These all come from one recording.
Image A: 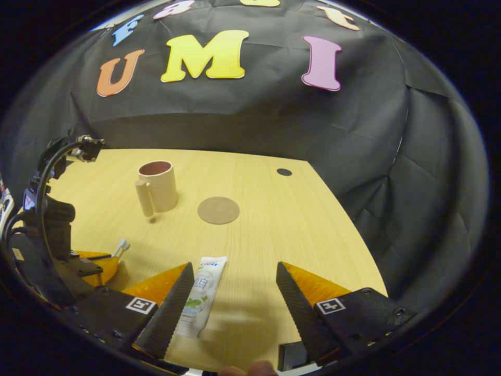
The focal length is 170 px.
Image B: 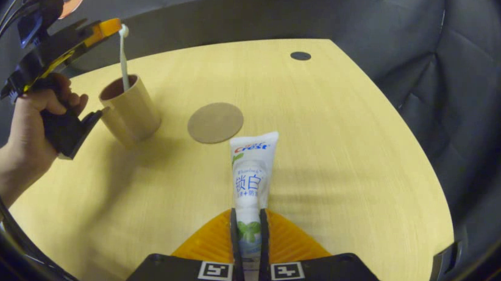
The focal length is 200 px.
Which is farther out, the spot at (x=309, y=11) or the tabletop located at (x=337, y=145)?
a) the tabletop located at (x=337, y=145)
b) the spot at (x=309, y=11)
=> b)
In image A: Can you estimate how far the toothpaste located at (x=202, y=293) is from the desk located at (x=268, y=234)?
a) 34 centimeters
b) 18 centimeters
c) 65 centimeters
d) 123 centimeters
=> b)
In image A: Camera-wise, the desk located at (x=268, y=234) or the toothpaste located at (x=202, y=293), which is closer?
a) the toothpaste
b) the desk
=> a)
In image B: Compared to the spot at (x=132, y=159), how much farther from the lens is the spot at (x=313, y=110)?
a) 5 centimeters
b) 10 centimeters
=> a)
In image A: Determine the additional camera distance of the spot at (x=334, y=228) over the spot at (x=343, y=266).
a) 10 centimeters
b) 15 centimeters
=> a)
